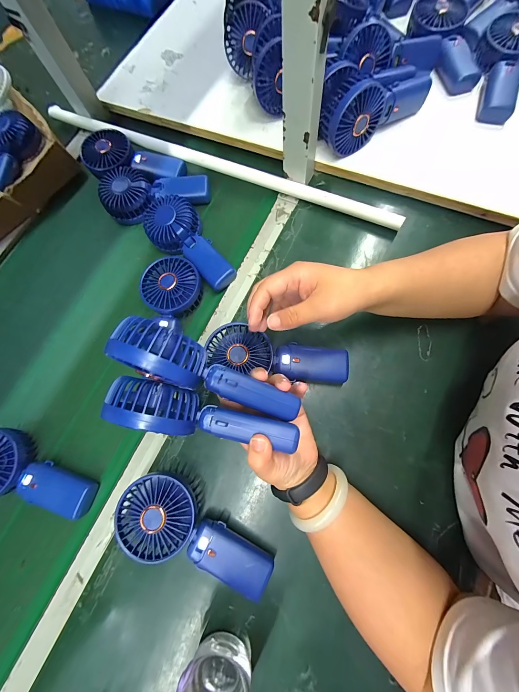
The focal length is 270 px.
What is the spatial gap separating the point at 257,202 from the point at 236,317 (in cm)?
22.1

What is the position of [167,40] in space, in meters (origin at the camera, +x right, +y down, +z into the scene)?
(-0.180, -0.600, 0.533)

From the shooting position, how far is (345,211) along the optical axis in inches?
16.58

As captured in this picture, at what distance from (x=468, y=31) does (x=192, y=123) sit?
0.483m

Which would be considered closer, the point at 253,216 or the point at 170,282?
the point at 170,282

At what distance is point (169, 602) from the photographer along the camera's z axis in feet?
1.028

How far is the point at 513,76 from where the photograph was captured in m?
0.414

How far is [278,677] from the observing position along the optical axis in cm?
29.1

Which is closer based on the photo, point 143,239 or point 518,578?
point 518,578

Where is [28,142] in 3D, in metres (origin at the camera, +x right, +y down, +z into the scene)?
(-0.432, -0.381, 0.508)

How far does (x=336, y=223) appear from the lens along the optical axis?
1.424 ft

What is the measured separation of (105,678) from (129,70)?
3.071 ft

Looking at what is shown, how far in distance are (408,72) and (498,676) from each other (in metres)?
0.682

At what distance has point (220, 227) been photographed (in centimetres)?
47.4

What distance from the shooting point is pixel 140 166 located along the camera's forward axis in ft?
1.557

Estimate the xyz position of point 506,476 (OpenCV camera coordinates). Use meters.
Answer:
(0.185, 0.098, 0.203)

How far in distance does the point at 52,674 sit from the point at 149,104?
0.831m

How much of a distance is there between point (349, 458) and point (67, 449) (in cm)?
37.9

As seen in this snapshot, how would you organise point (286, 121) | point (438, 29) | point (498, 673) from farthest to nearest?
1. point (438, 29)
2. point (286, 121)
3. point (498, 673)

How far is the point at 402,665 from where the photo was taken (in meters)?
0.239

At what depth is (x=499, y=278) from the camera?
0.989 ft

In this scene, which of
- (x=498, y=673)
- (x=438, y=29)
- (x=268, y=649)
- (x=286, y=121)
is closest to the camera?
(x=498, y=673)

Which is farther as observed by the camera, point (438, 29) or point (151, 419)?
point (438, 29)
